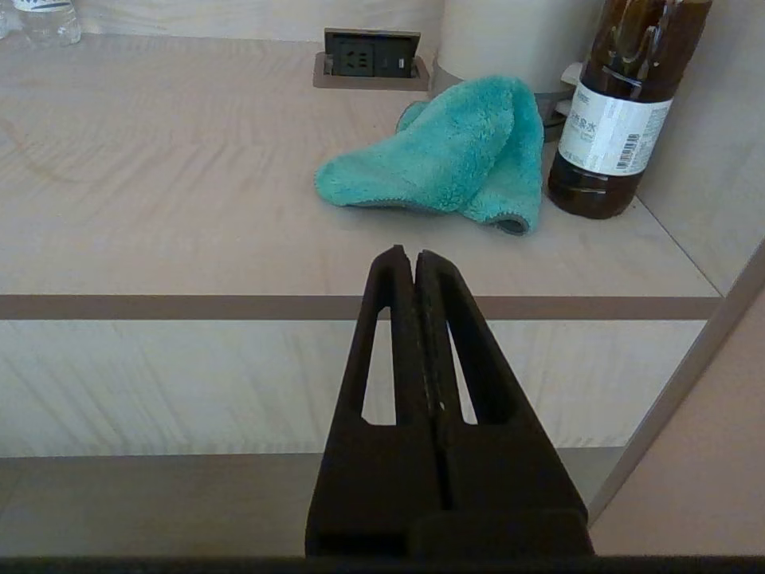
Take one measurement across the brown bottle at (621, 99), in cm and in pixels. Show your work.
True size ≈ 5.9 cm
Endpoints: (579, 84), (666, 115)
Apparent size = √((666 - 579)² + (115 - 84)²) = 92 px
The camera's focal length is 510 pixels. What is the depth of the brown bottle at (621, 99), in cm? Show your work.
Distance = focal length · true size / apparent size = 510 · 5.9 / 92 = 32.7 cm
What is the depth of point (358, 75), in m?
0.601
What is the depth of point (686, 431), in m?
0.391
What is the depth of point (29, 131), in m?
0.449
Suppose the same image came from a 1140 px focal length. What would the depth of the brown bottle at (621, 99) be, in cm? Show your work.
Distance = focal length · true size / apparent size = 1140 · 5.9 / 92 = 73.1 cm
